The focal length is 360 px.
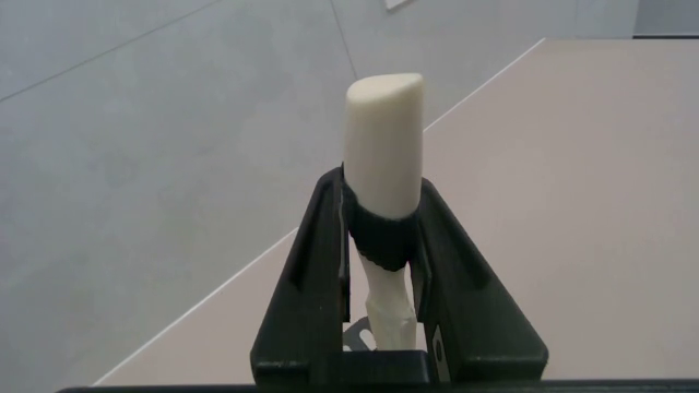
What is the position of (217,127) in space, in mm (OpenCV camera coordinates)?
(-206, -112, 551)

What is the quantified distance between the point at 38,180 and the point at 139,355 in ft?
1.076

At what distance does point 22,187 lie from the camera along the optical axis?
43.2 centimetres

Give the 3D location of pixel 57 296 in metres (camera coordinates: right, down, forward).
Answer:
(-0.416, 0.139, 0.495)

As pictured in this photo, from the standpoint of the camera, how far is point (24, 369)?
19.77 inches

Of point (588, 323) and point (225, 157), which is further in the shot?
point (225, 157)

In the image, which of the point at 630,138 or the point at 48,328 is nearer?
the point at 48,328

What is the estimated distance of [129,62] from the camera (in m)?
0.454

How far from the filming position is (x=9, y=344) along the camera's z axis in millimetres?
481

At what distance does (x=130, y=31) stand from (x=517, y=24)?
0.895 m

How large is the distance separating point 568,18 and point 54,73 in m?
1.219

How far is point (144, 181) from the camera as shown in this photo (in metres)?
0.513

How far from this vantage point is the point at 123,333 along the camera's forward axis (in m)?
0.572

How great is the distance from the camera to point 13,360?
491 mm

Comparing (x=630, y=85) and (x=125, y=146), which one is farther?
(x=630, y=85)

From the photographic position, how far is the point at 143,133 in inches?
19.34

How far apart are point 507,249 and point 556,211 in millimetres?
118

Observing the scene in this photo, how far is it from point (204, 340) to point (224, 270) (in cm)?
12.3

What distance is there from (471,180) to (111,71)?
1.975 feet

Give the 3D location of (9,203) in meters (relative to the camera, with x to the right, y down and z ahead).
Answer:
(-0.419, 0.006, 0.429)

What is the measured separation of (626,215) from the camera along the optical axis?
534 millimetres
